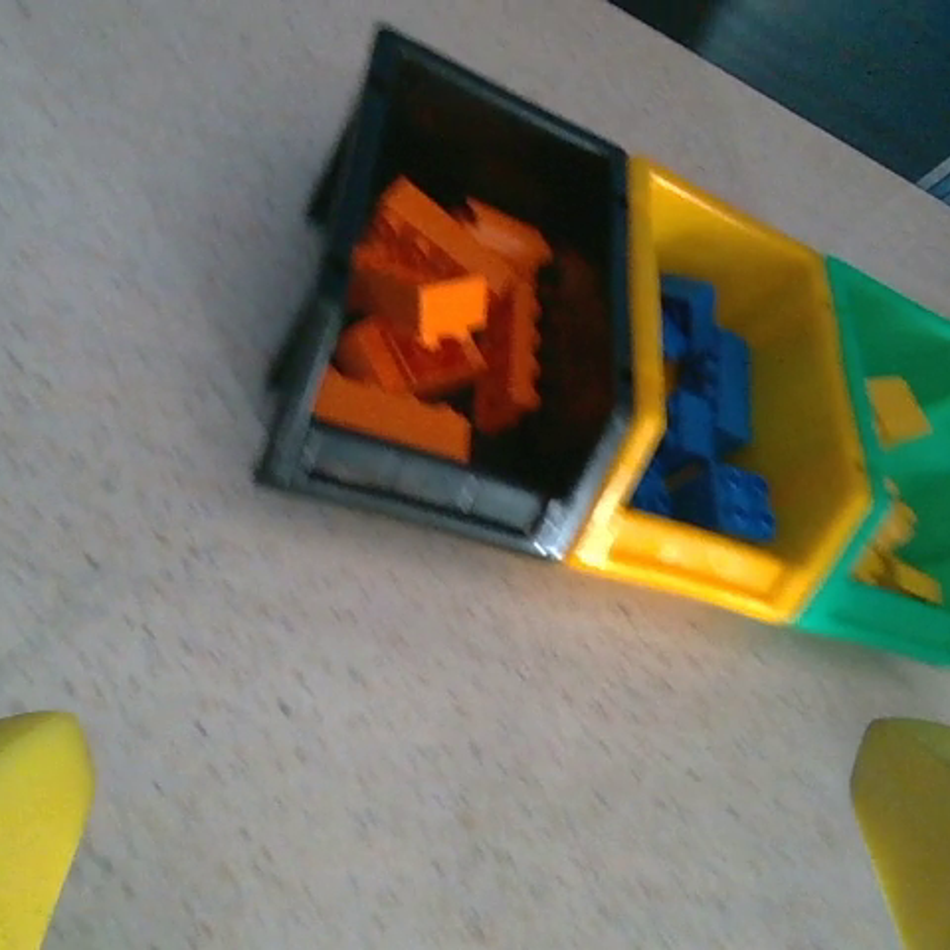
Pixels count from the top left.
<question>The black bin at pixel [410, 485] - right of the hand or not? Return a boolean.</question>
<answer>false</answer>
<question>How much farther forward along the tool axis is the yellow bin at pixel [697, 574] than the fingertips? In millimetres, please. Leave out the unit.</question>
<answer>200</answer>
<question>What forward distance along the tool axis separates the fingertips from the green bin at pixel [905, 624]? In millimetres, please. Leave out the unit.</question>
<answer>229</answer>
<question>How far do the fingertips need to slide left or right to match up with the yellow bin at pixel [697, 574]? In millimetres, please.</question>
<answer>94 to the right</answer>
<question>left or right of the jaws: the green bin at pixel [905, 624]</question>
<answer>right</answer>
<question>Teleop check — nudging the hand 98 mm forward, would it still be short of the black bin at pixel [410, 485]? Return a boolean.</question>
<answer>true</answer>
